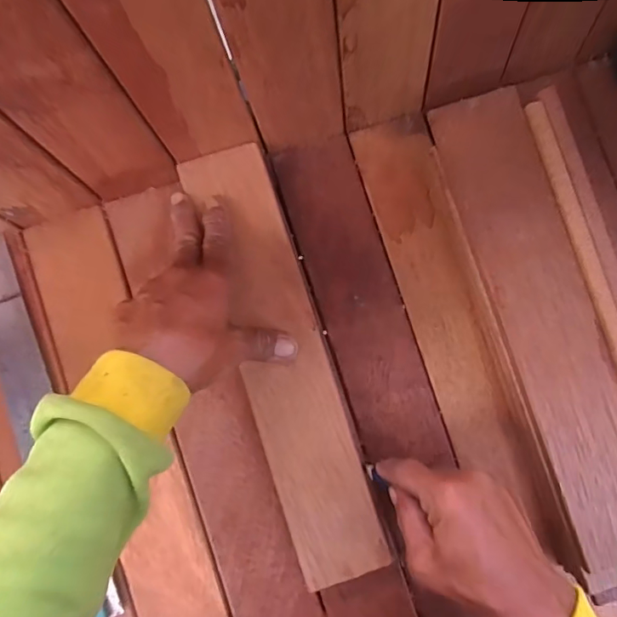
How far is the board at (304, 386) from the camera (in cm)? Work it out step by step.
Edge pixels: (221, 151), (350, 581)
Physical span: about 33.3 cm
Span in the image = sqrt((350 - 221)^2 + (581 - 151)^2) = 449 px
Focal length: about 480 px
Distance from the camera = focal length * physical span / span in the image = 480 * 33.3 / 449 = 35.6 cm
